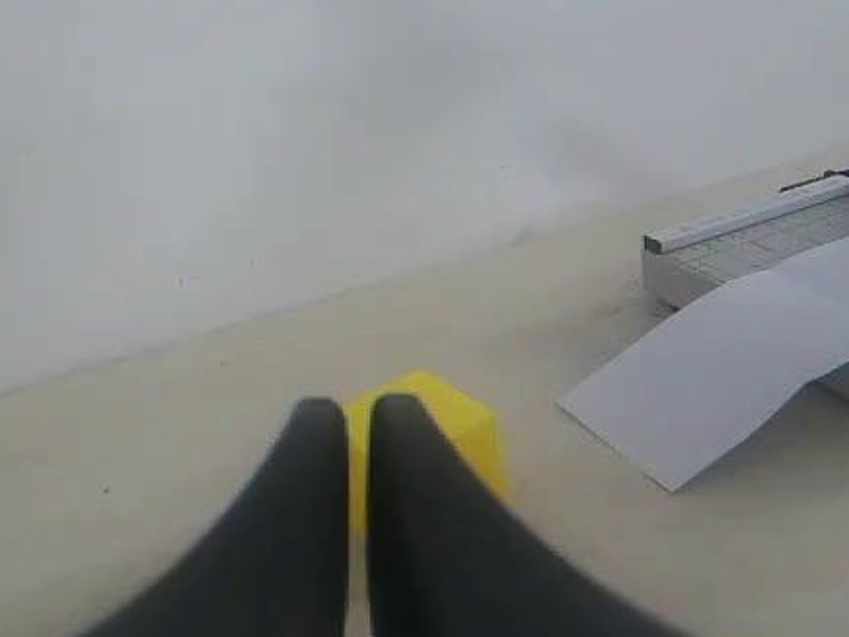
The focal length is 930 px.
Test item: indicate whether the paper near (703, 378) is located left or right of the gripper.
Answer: right
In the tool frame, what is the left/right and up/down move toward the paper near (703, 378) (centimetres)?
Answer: 19.4 to the right, then 16.9 down
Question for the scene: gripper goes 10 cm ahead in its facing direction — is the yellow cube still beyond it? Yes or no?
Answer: yes
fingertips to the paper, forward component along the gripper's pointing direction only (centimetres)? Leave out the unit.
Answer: 33.6
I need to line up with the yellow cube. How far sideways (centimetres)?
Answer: 6.1 to the right
